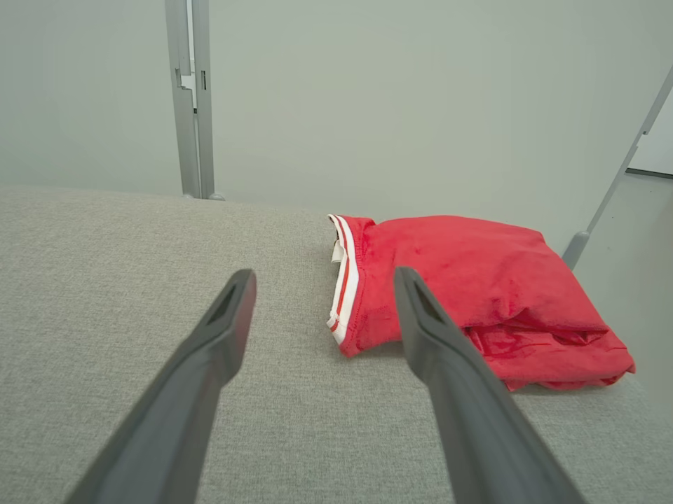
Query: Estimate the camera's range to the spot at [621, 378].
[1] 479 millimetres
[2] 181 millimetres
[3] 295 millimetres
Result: [3]
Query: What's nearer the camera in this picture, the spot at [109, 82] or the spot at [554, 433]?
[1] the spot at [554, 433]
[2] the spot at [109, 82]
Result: [1]
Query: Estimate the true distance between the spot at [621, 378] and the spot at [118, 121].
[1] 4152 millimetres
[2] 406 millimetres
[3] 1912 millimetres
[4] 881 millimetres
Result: [4]
